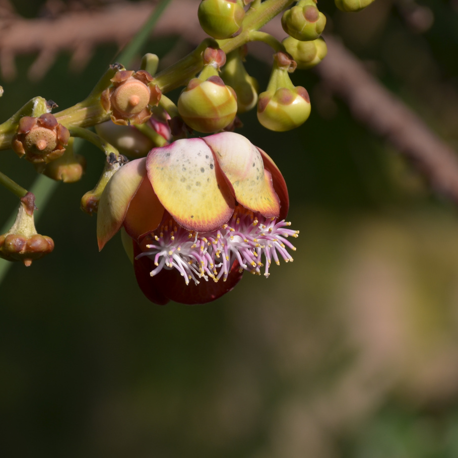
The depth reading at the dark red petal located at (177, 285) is 285 millimeters.
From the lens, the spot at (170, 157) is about 248 millimeters away.
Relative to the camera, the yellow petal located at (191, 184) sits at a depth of 244 millimeters.
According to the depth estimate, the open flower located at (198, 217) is 244 millimeters from the camera.
